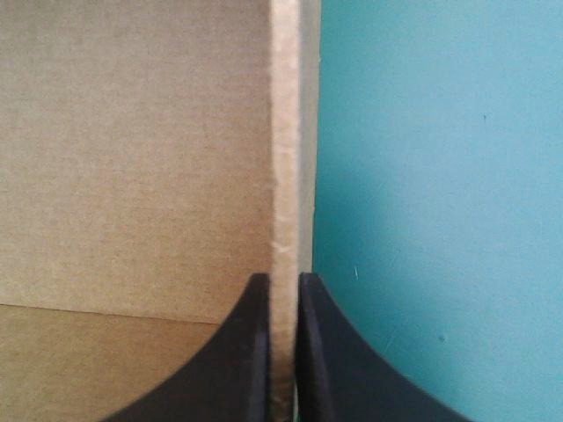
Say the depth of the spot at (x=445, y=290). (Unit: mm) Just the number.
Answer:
319
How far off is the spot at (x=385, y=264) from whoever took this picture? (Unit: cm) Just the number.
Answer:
33
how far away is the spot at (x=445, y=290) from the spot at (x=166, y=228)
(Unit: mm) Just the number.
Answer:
225
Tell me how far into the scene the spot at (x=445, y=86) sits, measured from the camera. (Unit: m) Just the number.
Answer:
0.35
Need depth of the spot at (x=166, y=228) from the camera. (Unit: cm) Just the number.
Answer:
18
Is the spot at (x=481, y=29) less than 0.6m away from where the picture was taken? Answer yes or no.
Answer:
yes
